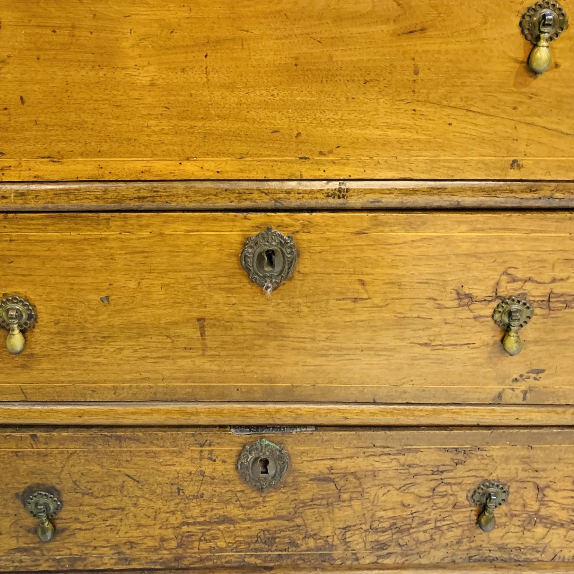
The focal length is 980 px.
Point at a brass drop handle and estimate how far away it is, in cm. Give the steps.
Pixel: (543, 32)
Edges: (537, 75), (548, 0)
Span in the image = sqrt((548 - 537)^2 + (75 - 0)^2) = 76 px
True span ≈ 5.9 cm
Depth = focal length * true span / span in the image = 980 * 5.9 / 76 = 76.1 cm
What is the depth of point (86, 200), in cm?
81.1
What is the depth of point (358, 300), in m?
0.846
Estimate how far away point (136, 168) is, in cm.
80.7
